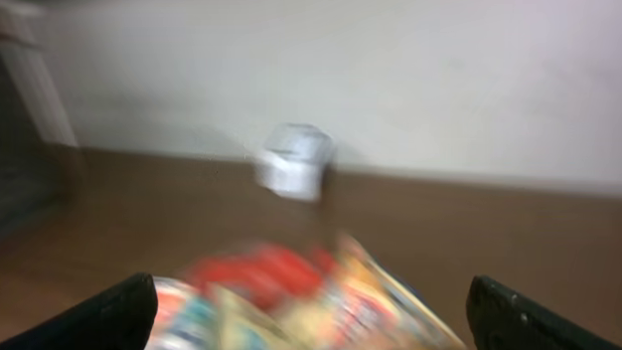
For this image, determine the depth of the spot at pixel (560, 205).
=> approx. 49.9 centimeters
Find the depth of the spot at pixel (34, 176).
=> approx. 52.5 centimeters
Quick one: the spot at pixel (528, 326) nearer the lens than the pale wall near (453, 76)? Yes or no?
=> yes
Estimate the distance between the camera and the spot at pixel (533, 186).
=> approx. 54.9 centimeters
If you stretched a string from the spot at pixel (612, 313) straight to the pale wall near (453, 76), how long would it be?
=> approx. 37.2 centimeters
